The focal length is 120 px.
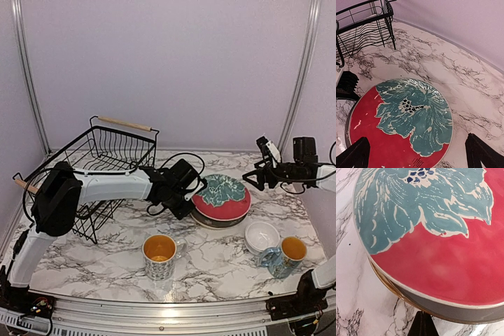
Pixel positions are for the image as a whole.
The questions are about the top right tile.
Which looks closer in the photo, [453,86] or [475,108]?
[475,108]

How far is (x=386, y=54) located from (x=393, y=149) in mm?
338

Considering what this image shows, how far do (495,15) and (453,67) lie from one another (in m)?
0.221

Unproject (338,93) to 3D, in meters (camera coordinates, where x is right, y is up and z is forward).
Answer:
(-0.172, -0.021, 0.216)

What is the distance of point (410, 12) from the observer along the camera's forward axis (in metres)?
0.538

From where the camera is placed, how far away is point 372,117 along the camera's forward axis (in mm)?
237

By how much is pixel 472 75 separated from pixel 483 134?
0.602 ft

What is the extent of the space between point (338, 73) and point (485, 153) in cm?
22.1

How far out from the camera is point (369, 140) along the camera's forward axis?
0.679 ft

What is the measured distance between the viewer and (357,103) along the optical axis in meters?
0.240

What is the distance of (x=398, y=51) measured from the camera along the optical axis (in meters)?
0.437

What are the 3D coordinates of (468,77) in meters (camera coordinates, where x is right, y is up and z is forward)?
(0.149, 0.021, 0.352)

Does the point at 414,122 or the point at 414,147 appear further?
the point at 414,122

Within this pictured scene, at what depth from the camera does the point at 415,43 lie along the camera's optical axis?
460 mm

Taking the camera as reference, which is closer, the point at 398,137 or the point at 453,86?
the point at 398,137

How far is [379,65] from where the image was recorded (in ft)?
1.313

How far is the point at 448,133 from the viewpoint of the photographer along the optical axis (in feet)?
0.692
